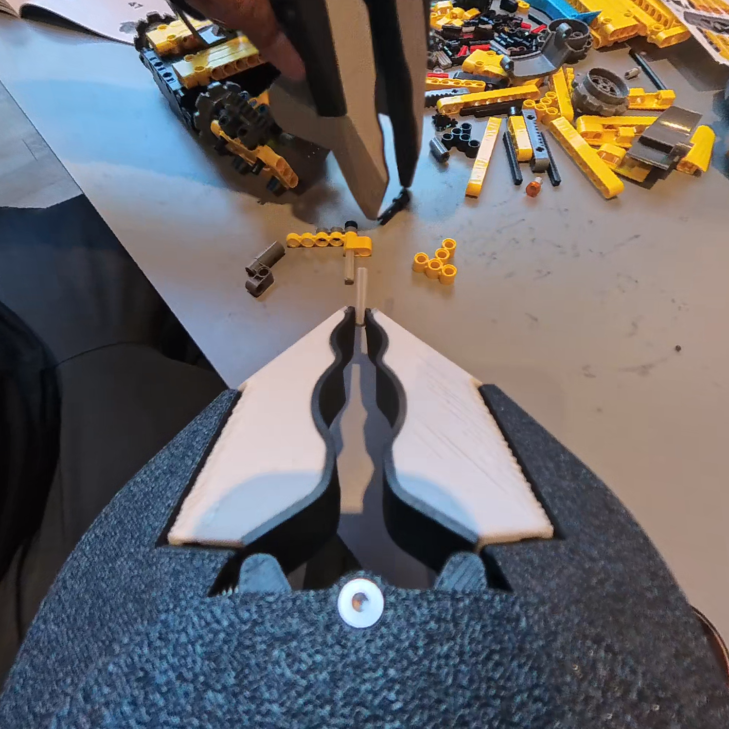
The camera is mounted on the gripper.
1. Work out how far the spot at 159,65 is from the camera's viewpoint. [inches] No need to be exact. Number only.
10
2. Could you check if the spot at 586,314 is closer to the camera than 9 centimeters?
No
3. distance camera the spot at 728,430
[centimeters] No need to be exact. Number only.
17
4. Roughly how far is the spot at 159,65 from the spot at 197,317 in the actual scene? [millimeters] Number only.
191
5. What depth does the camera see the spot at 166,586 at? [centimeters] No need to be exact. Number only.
6
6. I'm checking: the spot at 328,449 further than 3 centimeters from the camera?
Yes
